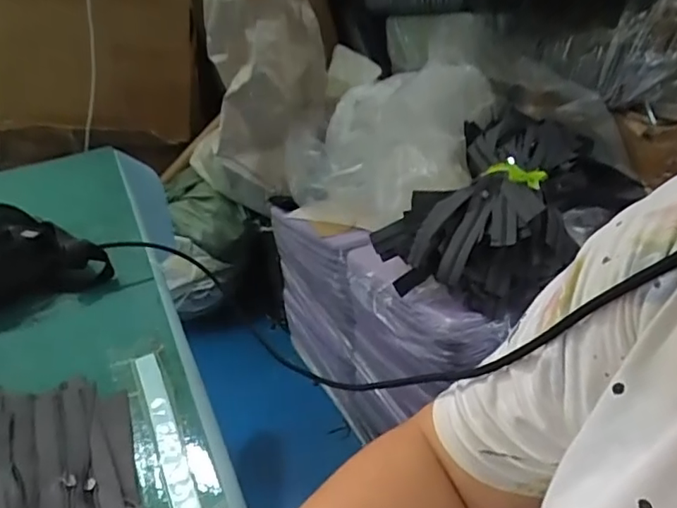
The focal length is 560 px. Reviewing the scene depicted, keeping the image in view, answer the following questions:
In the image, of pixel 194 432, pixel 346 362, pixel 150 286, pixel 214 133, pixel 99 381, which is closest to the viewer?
pixel 194 432

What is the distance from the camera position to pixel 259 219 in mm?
1599

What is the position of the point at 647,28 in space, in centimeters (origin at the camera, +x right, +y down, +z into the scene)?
(59.9, -43.7, 107.9)

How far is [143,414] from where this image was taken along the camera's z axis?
502 millimetres

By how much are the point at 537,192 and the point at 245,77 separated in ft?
2.629

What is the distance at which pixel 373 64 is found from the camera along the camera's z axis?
6.056 feet

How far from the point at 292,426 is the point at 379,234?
1.983 feet

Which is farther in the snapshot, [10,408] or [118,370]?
[118,370]

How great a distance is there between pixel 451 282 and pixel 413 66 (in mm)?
851

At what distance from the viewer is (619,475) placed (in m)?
0.232

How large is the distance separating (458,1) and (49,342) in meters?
1.252

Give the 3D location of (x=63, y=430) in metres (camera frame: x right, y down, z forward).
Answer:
(-0.235, 0.151, 0.476)

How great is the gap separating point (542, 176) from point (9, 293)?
846 millimetres

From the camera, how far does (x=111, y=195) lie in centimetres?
101.9

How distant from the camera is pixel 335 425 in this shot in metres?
1.359

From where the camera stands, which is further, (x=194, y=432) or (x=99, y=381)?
(x=99, y=381)

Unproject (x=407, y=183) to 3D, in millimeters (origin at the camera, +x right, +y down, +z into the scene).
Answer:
(123, -124, 983)

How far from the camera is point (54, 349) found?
0.574m

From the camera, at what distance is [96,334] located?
0.584 m

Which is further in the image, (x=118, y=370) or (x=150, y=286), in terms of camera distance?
(x=150, y=286)

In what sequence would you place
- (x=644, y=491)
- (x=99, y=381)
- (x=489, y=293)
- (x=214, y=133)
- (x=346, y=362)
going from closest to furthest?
(x=644, y=491)
(x=99, y=381)
(x=489, y=293)
(x=346, y=362)
(x=214, y=133)

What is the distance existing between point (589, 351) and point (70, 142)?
156.9 cm

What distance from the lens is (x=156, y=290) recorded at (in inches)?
25.55
